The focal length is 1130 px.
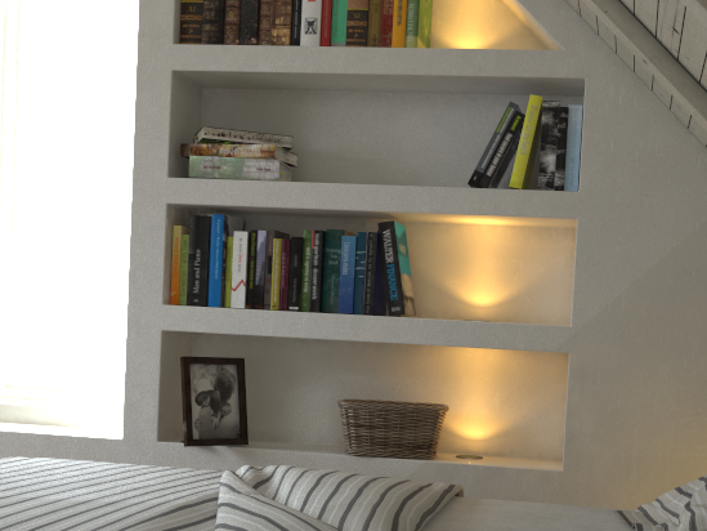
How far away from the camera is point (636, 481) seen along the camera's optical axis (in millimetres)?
2624

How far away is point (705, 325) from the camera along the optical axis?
2612 mm

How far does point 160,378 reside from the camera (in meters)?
2.94

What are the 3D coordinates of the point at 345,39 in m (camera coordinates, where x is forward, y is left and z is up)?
(2.92, 0.01, 0.56)

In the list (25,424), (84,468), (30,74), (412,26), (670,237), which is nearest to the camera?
(84,468)

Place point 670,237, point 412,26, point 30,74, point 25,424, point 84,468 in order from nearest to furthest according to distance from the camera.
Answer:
point 84,468
point 670,237
point 412,26
point 25,424
point 30,74

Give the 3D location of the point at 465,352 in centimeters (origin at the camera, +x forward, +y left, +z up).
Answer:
(295, -29, -23)

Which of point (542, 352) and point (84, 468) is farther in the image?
point (542, 352)

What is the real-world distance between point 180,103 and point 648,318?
132cm

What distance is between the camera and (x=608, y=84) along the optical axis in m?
2.71

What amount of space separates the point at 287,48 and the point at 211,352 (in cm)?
83

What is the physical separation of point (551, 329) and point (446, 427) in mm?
436

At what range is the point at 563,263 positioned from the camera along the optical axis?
2.90m

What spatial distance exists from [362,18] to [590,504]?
4.33 ft

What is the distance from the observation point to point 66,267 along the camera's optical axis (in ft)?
11.2

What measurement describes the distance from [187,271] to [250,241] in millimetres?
185

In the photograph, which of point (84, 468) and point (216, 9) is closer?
point (84, 468)

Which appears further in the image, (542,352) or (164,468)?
(542,352)

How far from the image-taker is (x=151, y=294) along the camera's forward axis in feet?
9.69

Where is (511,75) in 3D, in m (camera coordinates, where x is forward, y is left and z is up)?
(2.76, -0.38, 0.45)

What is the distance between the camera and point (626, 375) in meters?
2.65

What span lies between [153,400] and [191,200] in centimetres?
52

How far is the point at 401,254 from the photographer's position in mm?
2880
